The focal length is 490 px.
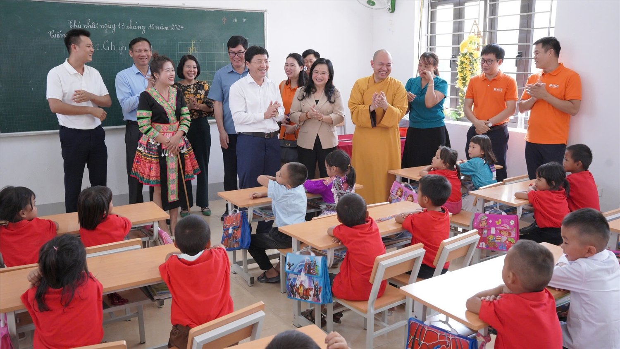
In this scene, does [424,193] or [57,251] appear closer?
[57,251]

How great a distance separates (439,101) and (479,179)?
1024 millimetres

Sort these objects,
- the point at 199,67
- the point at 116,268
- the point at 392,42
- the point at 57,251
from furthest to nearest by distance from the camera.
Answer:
the point at 392,42 > the point at 199,67 > the point at 116,268 > the point at 57,251

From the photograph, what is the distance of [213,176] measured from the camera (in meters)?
6.17

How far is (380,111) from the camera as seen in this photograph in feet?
15.3

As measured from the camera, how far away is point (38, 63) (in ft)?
15.9

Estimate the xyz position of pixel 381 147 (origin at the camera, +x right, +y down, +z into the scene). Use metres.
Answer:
(0.70, -0.26, 4.77)

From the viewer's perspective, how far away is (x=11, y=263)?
2.75m

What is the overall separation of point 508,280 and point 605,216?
5.56 feet

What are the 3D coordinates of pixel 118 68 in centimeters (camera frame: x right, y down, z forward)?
(-207, -115, 527)

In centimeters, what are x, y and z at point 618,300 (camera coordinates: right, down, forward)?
(132, 54, 209)

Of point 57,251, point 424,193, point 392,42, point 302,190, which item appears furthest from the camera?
point 392,42

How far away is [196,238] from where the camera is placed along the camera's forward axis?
7.38 feet

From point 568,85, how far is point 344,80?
3.23 metres

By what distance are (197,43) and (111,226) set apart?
3.39 metres

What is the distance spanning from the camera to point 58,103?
4.18m

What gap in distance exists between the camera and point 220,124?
197 inches

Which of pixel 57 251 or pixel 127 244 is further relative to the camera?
pixel 127 244

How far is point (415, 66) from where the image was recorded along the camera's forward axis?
22.1 ft

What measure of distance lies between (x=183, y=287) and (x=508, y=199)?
246cm

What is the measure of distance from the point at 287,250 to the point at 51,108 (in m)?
2.48

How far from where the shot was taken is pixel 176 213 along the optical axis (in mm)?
4629

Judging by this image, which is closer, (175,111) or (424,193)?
(424,193)
